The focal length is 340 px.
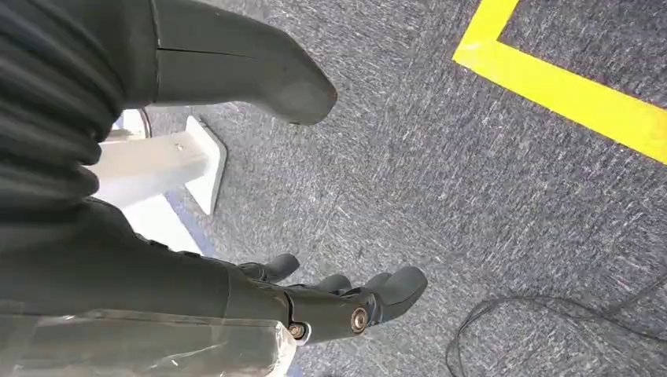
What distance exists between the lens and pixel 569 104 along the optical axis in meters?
0.493

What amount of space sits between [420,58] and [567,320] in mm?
514

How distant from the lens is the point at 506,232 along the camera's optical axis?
0.585m

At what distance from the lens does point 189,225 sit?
1343mm

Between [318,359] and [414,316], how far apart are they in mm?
398

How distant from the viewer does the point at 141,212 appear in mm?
1332

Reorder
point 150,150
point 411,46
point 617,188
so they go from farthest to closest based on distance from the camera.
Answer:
point 150,150 → point 411,46 → point 617,188

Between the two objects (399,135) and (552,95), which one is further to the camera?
(399,135)

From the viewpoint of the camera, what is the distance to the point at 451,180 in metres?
0.634

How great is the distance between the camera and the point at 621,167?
46.6cm

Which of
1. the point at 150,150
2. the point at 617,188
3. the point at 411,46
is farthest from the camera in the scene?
the point at 150,150

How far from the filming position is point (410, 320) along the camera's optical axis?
2.455 feet

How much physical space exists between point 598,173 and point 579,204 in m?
0.052

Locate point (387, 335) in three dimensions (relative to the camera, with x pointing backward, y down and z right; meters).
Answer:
(-0.801, 0.343, 0.126)

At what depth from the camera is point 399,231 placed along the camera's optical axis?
2.391ft

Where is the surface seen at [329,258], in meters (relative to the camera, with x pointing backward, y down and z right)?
(-0.876, 0.173, -0.010)

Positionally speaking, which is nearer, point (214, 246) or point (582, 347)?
point (582, 347)

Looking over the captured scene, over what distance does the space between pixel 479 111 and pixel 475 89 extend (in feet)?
0.125

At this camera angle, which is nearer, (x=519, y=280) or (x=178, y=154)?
(x=519, y=280)

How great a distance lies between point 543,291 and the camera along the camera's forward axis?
1.830ft

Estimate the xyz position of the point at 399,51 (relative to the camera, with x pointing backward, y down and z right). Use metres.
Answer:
(-0.663, -0.273, 0.127)

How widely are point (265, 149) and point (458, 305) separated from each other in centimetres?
63.3

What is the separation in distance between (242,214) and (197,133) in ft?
0.988
